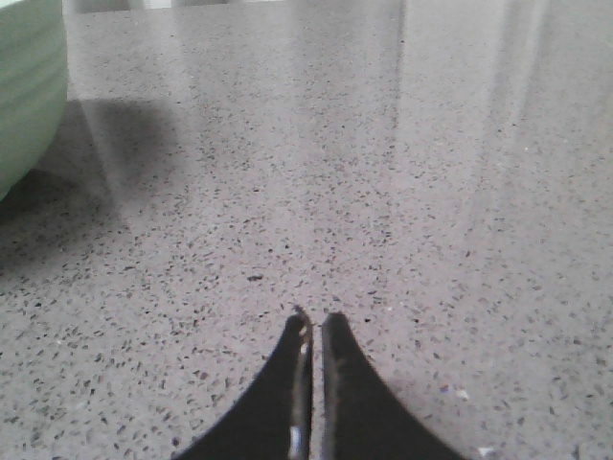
Of the two, the point at (423,423) and the point at (368,115), which one is farther back?
the point at (368,115)

Which is farther out, the point at (75,65) or the point at (551,408)?
the point at (75,65)

is the point at (51,402) behind the point at (304,187) depth-wise
no

Is the point at (530,322) out past 0.3 metres from the camera?
no

Not the pixel distance, the real one: how far is the point at (75,65) from the point at (423,423) (m)? No need to be exact.
0.42 metres

Please give distance of the point at (530,322) from the point at (51,402). Use m. No need to be exact.
0.16 metres

How far is the point at (551,408) to the point at (304,187) (m)? No need to be exact.
0.15 metres

